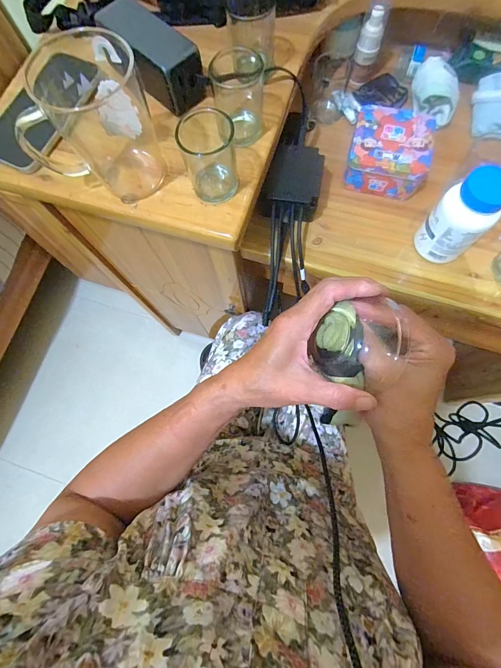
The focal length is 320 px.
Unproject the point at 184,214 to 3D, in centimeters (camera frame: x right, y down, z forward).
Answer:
(-7.1, -12.9, 34.0)

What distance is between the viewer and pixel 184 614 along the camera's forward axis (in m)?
0.20

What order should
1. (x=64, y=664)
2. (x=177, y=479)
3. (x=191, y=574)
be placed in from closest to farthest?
(x=64, y=664) → (x=191, y=574) → (x=177, y=479)

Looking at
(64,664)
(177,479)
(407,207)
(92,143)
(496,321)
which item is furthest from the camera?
(407,207)

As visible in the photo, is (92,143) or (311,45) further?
(311,45)

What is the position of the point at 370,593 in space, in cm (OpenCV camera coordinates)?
(10.1, 21.8, 26.5)

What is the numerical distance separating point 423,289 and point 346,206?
0.509 feet

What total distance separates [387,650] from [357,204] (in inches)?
18.39

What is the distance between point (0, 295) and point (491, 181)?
1.13m

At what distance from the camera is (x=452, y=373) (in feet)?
3.17

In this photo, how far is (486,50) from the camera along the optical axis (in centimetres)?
46.3

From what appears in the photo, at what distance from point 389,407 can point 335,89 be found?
1.637 ft

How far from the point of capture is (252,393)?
26.6cm

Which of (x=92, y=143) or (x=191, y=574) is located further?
(x=92, y=143)

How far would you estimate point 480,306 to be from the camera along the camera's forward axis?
15.44 inches

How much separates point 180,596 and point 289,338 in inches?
7.56

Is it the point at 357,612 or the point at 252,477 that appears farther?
the point at 252,477

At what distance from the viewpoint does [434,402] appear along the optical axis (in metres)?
0.25

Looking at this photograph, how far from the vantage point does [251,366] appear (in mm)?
267

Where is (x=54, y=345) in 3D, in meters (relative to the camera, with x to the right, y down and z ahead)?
(-0.682, 0.039, 1.097)

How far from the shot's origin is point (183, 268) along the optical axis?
1.750 ft

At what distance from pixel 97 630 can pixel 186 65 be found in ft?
1.58

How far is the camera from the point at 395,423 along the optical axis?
9.85 inches
